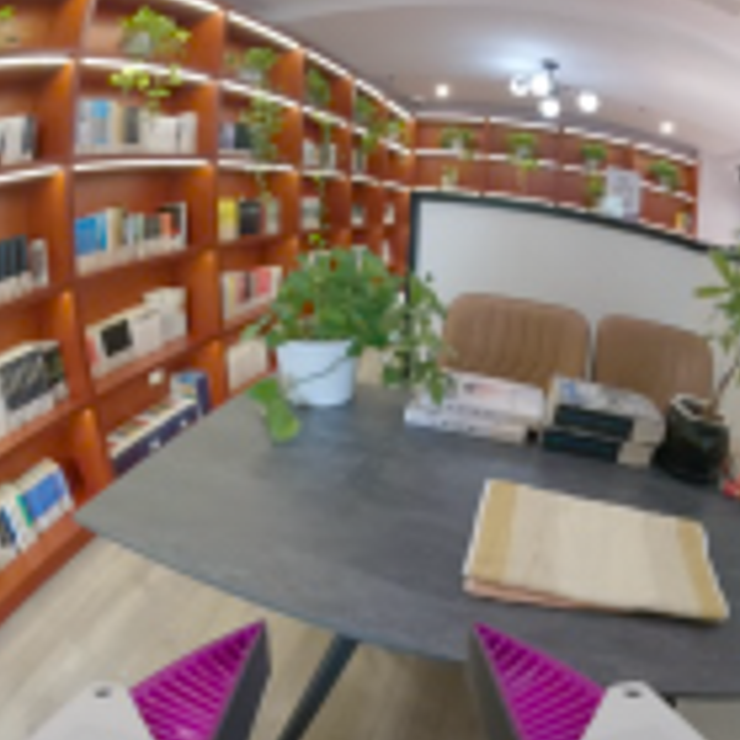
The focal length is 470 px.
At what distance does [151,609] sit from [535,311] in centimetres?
153.7

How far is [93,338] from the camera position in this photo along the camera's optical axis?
1606mm

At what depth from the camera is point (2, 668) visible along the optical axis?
2.943 feet

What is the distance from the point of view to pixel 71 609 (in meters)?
1.225

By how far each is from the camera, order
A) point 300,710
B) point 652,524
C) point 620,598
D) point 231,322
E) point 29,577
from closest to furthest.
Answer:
point 620,598
point 652,524
point 300,710
point 29,577
point 231,322

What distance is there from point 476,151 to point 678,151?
2.299 metres

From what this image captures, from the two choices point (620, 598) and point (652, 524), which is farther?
point (652, 524)

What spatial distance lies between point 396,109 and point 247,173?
7.712ft

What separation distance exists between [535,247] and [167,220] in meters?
1.590

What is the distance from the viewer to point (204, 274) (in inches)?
83.99

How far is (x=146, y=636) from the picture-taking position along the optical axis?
46.74 inches

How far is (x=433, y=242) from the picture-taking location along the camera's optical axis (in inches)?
70.91

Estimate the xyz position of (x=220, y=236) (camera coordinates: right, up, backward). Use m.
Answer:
(-0.763, 0.716, -2.285)

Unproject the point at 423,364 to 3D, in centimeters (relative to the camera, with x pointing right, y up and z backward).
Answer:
(9.5, 1.1, -83.5)

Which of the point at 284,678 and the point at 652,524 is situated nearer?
the point at 652,524

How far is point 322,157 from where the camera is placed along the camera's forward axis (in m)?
3.113

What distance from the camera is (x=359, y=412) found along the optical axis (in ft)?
2.778

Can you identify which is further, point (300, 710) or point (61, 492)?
point (61, 492)

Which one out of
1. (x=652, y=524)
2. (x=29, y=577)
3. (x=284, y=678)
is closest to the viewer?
(x=652, y=524)

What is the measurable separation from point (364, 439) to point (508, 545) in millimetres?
324

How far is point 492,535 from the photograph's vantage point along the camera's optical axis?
0.511 m

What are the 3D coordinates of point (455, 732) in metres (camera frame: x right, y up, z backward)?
(0.229, -0.915, -0.915)

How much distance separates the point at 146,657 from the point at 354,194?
3.685m
